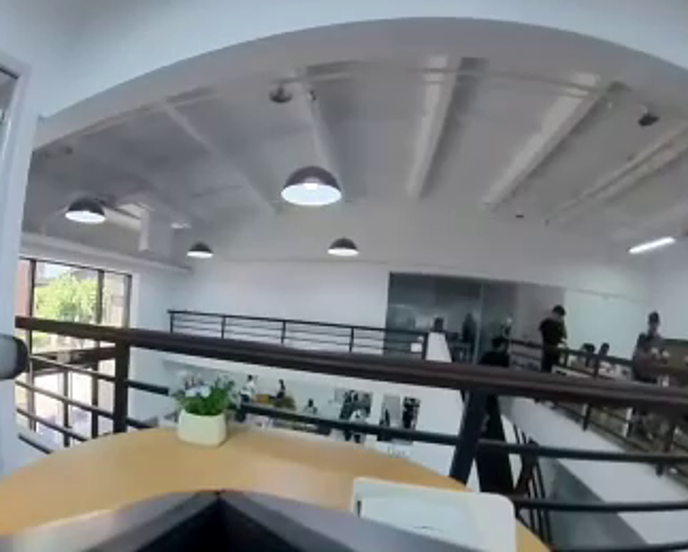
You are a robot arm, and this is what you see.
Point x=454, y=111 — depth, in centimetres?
Point x=454, y=111 sits about 354.1cm away.
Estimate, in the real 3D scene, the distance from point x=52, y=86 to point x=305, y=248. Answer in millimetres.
Roughly 4790mm.
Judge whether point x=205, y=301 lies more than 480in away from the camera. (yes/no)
No.
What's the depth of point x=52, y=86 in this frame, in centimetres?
I'd estimate 111.5cm.
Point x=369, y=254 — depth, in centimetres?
That's 580.4cm.
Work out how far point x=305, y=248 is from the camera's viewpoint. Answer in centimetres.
Looks like 582.1cm.
